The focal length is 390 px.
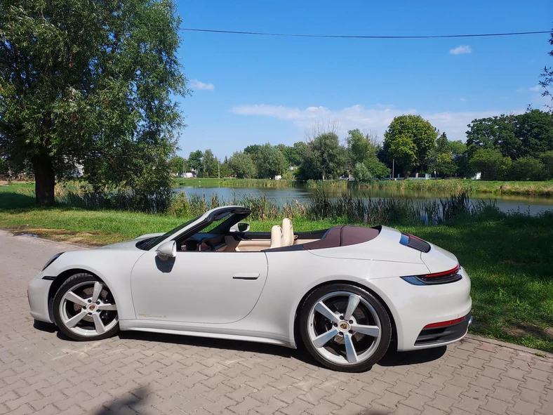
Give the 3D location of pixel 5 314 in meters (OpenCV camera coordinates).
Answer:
(-3.43, 1.36, 4.87)

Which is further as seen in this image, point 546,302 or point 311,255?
point 546,302

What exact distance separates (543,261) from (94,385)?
766cm

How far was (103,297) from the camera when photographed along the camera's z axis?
402 cm

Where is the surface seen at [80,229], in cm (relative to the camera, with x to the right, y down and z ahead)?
(-638, 71, 1253)

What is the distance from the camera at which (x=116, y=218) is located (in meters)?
14.4

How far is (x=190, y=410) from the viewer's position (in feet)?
9.24

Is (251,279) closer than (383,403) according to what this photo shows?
No

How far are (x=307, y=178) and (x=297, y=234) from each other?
61311mm

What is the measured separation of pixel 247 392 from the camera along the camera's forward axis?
120 inches

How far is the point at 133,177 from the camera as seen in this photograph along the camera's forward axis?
19.1 meters

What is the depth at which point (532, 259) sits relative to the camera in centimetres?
748

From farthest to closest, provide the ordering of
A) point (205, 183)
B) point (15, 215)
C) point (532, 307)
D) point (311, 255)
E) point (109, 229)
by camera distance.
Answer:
point (205, 183) → point (15, 215) → point (109, 229) → point (532, 307) → point (311, 255)

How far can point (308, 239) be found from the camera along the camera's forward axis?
4.71 metres

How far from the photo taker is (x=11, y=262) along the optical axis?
7930mm

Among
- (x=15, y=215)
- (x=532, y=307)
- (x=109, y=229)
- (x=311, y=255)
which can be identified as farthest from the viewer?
(x=15, y=215)

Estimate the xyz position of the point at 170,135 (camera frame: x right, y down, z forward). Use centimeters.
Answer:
(-554, -377, 2009)

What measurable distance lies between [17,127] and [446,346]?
19006 millimetres

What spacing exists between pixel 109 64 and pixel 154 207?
7234mm

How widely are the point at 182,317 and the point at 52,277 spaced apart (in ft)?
4.97

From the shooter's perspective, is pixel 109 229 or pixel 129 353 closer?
pixel 129 353

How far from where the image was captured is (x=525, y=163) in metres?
53.7

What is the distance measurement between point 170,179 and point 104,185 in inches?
131
